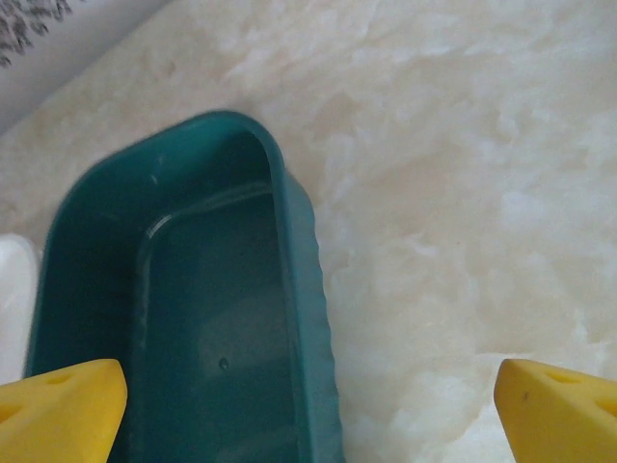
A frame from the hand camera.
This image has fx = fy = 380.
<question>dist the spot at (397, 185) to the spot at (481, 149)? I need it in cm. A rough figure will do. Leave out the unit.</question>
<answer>5</answer>
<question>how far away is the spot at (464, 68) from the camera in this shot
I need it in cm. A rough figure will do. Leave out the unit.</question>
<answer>21</answer>
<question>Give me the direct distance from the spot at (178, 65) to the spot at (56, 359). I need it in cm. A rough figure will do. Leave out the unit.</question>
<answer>25</answer>
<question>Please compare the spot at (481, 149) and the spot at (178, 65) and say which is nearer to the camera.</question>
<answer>spot at (481, 149)</answer>
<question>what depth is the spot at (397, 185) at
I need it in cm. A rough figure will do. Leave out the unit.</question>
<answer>21</answer>
